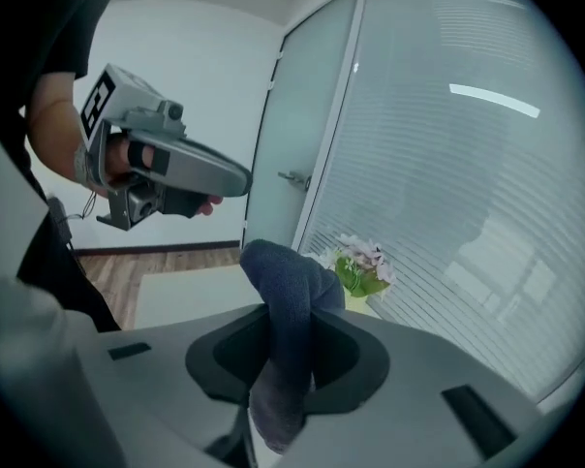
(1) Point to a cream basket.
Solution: no cream basket in this image
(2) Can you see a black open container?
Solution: no
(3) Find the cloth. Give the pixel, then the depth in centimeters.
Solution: <288, 282>, 8.8 centimeters
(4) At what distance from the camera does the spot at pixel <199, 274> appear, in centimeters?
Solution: 35.6 centimeters
